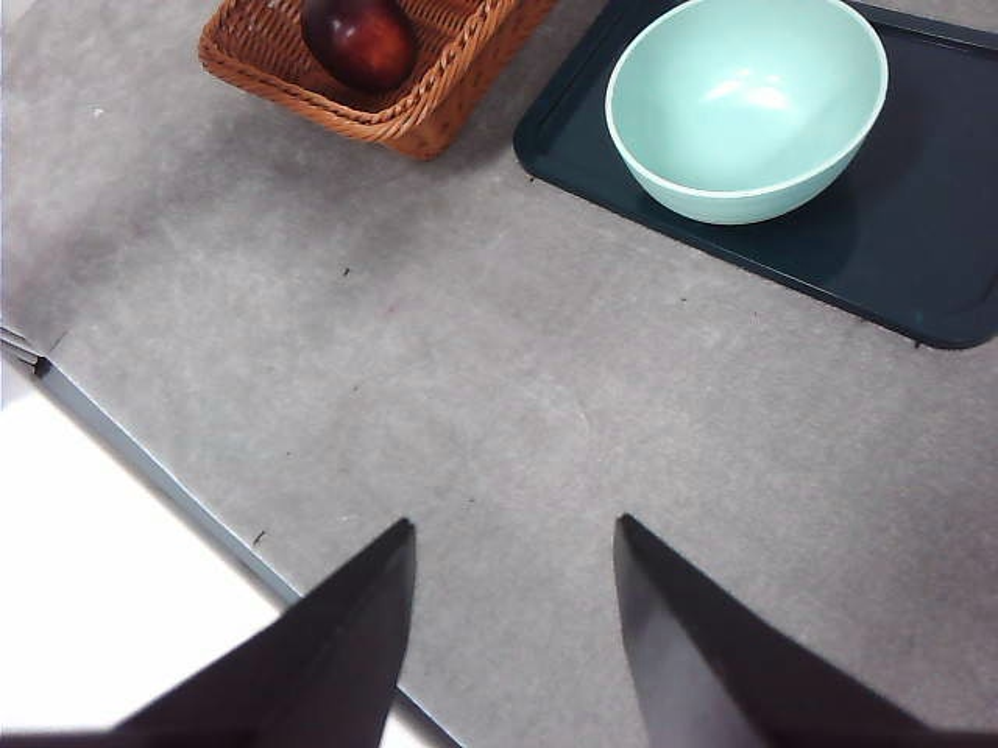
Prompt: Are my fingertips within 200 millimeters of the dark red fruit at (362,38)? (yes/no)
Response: No

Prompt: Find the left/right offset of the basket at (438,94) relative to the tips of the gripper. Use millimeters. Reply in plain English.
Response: The sideways correction needed to align the end effector with the basket at (438,94) is 38 millimeters left.

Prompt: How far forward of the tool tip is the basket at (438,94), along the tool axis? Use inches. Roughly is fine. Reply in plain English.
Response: Measured along the approach axis, the fingertips are short of the basket at (438,94) by 11 inches.

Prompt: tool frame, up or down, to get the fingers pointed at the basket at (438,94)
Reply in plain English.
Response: For pointing at the basket at (438,94), the required vertical shift in the gripper's frame is up.

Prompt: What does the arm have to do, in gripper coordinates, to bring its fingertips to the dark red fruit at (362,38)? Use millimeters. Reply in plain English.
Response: In the end effector's own frame, reaching the dark red fruit at (362,38) takes a move of 87 millimeters left, 105 millimeters up and 352 millimeters forward.

